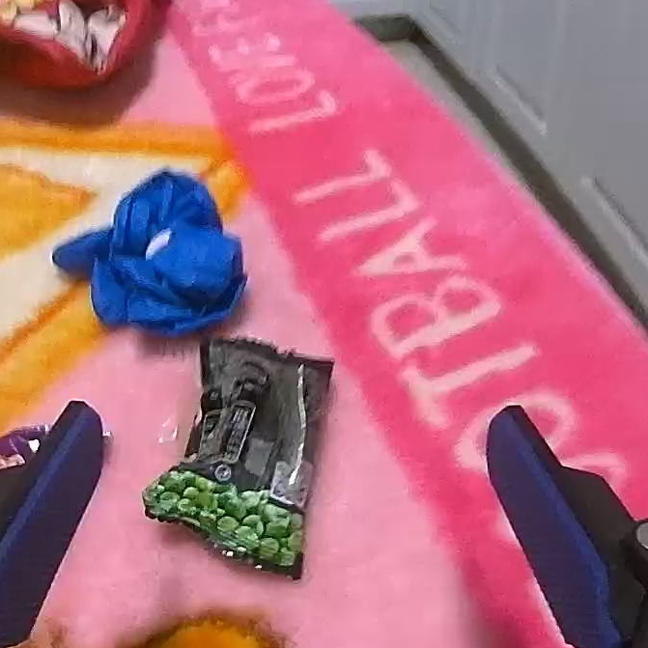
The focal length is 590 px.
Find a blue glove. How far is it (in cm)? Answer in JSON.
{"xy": [161, 266], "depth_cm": 21.3}
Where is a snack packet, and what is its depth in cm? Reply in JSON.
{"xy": [248, 459], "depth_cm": 16.7}
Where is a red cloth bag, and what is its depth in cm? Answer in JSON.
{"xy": [41, 14], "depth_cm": 31.1}
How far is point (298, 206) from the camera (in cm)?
27.5
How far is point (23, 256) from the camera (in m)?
0.26
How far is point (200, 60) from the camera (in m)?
0.39
